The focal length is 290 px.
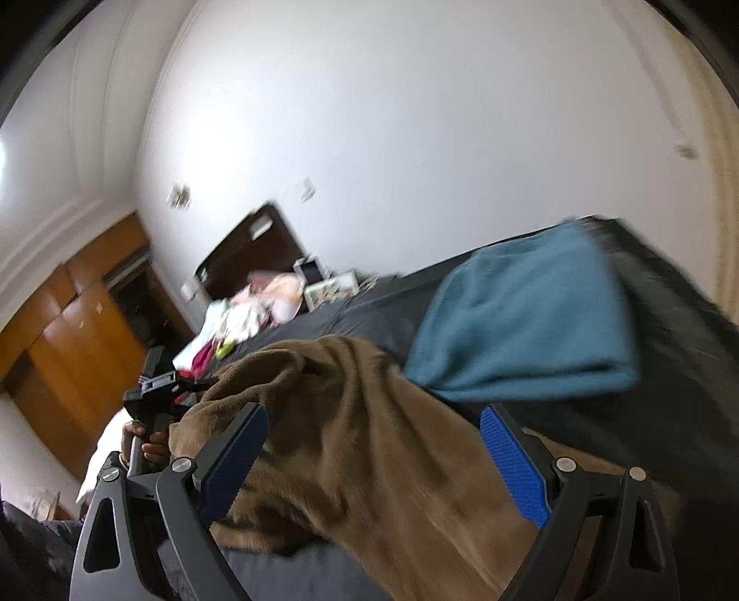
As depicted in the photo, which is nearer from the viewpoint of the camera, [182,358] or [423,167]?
[423,167]

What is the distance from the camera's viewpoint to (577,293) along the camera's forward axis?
0.218 meters

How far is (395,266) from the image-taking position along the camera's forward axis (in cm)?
123.9

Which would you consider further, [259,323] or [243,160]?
[259,323]

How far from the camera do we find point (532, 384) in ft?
0.703

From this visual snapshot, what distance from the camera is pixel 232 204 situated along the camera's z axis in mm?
1519

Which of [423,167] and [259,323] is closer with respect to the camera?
[423,167]

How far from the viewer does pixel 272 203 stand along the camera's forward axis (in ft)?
4.436

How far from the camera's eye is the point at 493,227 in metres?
0.905

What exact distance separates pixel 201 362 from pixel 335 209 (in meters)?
0.997

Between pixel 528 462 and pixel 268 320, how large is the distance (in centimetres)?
173.6

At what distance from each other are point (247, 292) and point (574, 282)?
1.991m

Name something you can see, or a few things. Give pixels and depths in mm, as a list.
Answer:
- folded teal cloth [531, 324]: 237 mm

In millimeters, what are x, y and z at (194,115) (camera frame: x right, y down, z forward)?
(-1149, -1329, 1160)

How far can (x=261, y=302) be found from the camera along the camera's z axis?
5.552 feet

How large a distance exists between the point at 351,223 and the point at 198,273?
6.346 ft

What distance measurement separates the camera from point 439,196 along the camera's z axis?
0.936m

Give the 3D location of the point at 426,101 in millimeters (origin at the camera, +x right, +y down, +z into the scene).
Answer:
(171, -737, 716)
